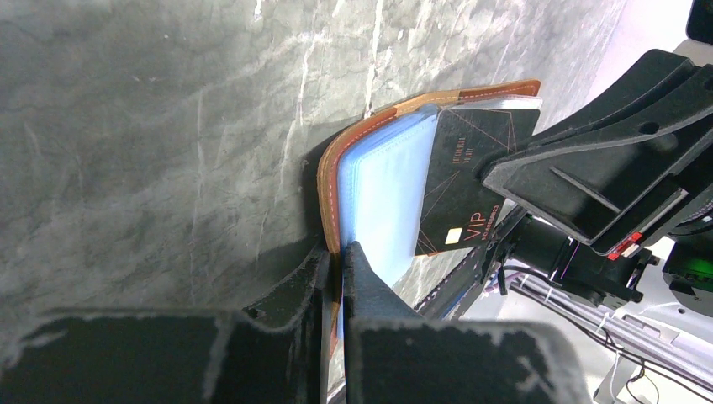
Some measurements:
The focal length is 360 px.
**Which one is more distant from the lens: the dark card marked VIP at pixel (471, 181) or the point at (219, 324)?
[A] the point at (219, 324) [B] the dark card marked VIP at pixel (471, 181)**
[B]

**Guess how far the point at (109, 117) is from the lens.
[A] 72 mm [B] 39 mm**
[A]

**Check which of the point at (222, 206) and the point at (415, 67) is farther from the camera.
[A] the point at (415, 67) [B] the point at (222, 206)**
[A]

